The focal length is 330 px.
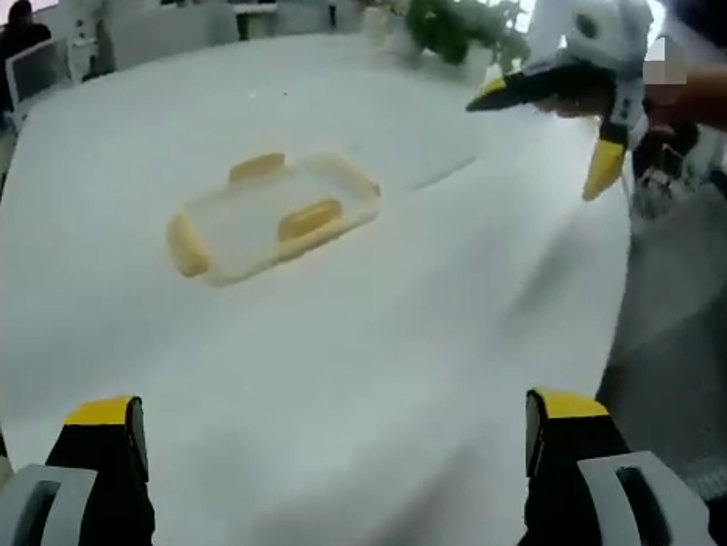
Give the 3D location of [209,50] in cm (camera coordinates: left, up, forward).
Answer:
(46.5, 67.9, 76.8)

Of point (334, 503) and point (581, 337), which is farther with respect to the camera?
point (581, 337)

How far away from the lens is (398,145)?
42.0 centimetres

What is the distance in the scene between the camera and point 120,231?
249mm

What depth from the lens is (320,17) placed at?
2.026m

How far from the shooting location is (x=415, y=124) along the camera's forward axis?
19.11 inches

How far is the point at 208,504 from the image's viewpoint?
13.5 cm

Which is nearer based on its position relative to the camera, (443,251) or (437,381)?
(437,381)

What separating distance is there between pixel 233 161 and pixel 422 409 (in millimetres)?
321

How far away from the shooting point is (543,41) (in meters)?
3.211

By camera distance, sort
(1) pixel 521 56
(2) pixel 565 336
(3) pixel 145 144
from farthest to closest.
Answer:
(1) pixel 521 56, (3) pixel 145 144, (2) pixel 565 336

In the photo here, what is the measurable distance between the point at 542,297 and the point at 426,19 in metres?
0.793

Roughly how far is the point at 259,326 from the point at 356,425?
0.093 meters

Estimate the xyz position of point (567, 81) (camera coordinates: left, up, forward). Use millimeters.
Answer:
(-198, 172, 229)

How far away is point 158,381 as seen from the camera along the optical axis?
17.6 cm

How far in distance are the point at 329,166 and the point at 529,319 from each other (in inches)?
10.32

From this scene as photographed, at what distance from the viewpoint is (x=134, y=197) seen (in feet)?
0.924

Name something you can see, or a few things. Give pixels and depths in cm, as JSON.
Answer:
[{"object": "white bench", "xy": [295, 336], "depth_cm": 21.8}]
